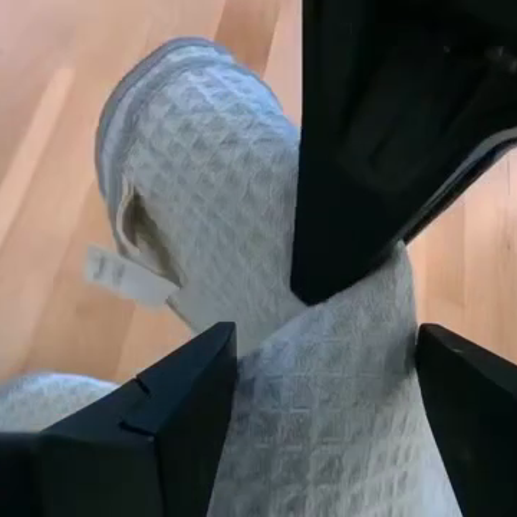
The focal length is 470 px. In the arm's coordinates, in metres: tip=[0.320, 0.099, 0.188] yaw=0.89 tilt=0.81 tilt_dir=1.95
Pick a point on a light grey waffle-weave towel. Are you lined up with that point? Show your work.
Light grey waffle-weave towel: pixel (332, 454)
Where the gripper would land if lowered vertically: (329, 344)
Gap right in the picture ≈ -0.003 m
Gap up in the picture ≈ -0.024 m
Picture right, in the arm's axes = (cos(yaw), sin(yaw)) = (cos(0.89), sin(0.89)) = (0.629, 0.777)
Picture up, in the arm's axes = (-sin(yaw), cos(yaw)) = (-0.777, 0.629)
Move = gap right × picture right + gap up × picture up = -0.003 × (0.629, 0.777) + (-0.024) × (-0.777, 0.629) = (0.017, -0.017) m
Goal = tip + move = (0.320, 0.099) + (0.017, -0.017) = (0.337, 0.082) m
Length of the move = √(0.017² + (-0.017)²) = 0.024 m
Lined up (within 0.02 m)? 0.024 ≥ 0.02, so no
